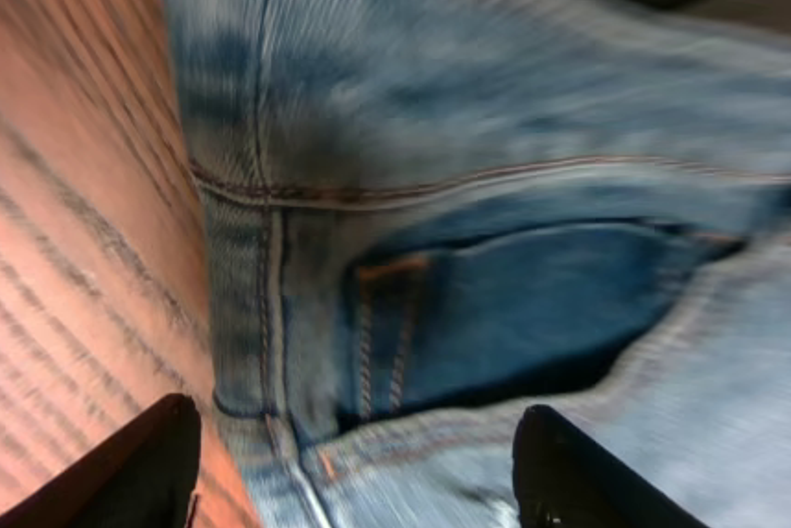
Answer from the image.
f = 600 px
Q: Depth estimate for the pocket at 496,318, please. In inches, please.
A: 4.7in
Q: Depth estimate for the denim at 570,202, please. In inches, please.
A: 4.4in
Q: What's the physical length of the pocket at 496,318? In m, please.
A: 0.068m
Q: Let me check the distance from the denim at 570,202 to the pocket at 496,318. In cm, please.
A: 2.7cm
